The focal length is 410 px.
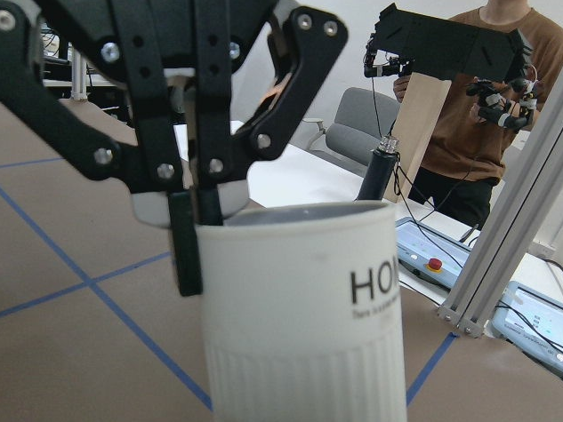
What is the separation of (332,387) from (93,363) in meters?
0.406

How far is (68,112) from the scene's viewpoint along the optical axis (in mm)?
121

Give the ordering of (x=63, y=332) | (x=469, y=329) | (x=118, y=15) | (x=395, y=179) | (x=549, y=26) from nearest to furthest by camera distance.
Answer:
(x=118, y=15) < (x=63, y=332) < (x=469, y=329) < (x=395, y=179) < (x=549, y=26)

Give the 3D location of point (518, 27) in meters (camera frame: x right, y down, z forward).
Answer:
(0.817, -0.634, 1.406)

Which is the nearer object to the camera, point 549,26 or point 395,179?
point 395,179

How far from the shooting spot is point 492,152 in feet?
4.936

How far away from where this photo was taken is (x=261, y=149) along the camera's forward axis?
146 mm

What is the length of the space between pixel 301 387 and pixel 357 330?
0.025 meters

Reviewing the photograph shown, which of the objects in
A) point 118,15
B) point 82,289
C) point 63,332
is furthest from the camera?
point 82,289

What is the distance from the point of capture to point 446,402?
50.5cm

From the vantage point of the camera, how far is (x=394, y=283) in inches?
5.46

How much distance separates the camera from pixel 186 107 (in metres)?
0.149

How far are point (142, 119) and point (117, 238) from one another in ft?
1.926

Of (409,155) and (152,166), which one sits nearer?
(152,166)

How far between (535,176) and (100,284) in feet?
1.939

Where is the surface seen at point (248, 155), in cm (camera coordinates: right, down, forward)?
(-1.2, -2.0, 14.7)

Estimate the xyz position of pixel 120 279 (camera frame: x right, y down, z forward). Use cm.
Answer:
(-22.7, 9.7, 58.1)

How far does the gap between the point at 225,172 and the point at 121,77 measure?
44 mm

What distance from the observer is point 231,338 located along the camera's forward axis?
0.437ft

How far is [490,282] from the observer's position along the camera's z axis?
59.0 cm

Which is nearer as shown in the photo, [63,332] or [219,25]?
[219,25]

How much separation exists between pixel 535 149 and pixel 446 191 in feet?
3.546

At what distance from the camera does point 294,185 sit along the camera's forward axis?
1.289 meters
